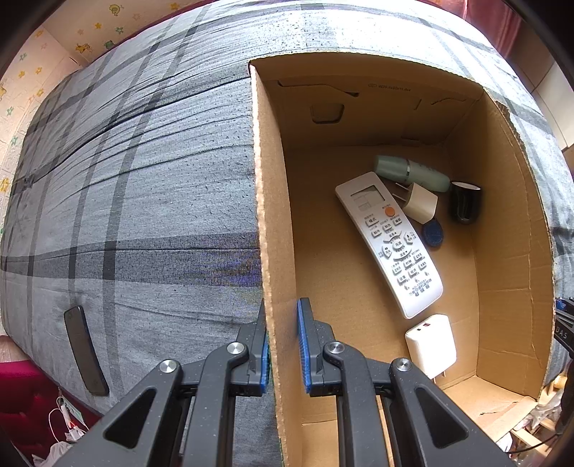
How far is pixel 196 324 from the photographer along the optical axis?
20.7 cm

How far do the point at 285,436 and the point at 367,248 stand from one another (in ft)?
0.551

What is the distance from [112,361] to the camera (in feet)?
0.689

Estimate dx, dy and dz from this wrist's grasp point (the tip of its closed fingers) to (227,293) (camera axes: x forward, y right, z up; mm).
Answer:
(78, -54, -10)

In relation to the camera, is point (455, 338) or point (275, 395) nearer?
point (275, 395)

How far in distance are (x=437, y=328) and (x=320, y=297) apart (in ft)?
0.377

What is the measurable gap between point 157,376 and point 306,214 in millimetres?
180

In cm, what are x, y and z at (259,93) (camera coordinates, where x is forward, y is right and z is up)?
(11.5, -1.5, 9.8)

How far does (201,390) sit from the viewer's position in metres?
0.056

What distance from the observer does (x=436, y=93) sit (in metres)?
0.124

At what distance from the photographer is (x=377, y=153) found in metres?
0.209

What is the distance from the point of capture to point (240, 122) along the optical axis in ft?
0.811

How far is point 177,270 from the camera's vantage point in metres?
0.222

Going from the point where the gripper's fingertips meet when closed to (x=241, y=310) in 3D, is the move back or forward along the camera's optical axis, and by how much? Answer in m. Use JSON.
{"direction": "forward", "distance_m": 0.073}

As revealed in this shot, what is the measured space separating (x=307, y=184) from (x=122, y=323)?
283 mm

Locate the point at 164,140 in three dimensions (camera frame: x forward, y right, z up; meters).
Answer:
(0.263, -0.174, 0.158)

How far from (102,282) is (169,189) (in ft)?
0.543

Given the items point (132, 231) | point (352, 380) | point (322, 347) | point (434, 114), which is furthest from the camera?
point (132, 231)

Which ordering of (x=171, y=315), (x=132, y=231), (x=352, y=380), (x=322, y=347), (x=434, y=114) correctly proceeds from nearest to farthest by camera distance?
(x=352, y=380) < (x=322, y=347) < (x=434, y=114) < (x=171, y=315) < (x=132, y=231)

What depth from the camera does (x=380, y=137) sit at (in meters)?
0.196

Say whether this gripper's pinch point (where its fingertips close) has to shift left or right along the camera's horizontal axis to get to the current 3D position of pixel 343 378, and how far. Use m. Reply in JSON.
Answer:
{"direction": "right", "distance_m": 0.021}

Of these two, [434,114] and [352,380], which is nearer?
[352,380]

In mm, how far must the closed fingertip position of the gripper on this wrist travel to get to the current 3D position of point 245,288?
85

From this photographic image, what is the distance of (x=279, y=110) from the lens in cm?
16.1

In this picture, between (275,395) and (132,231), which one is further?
(132,231)

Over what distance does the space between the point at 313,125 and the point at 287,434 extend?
0.230 meters

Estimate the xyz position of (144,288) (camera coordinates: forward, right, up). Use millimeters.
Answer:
(223, -165, -49)
